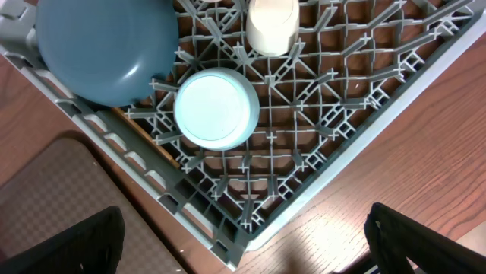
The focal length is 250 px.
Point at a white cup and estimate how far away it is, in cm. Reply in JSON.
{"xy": [272, 20], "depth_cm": 28.2}
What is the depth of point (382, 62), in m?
0.365
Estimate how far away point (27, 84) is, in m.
0.439
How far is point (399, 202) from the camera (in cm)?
39.3
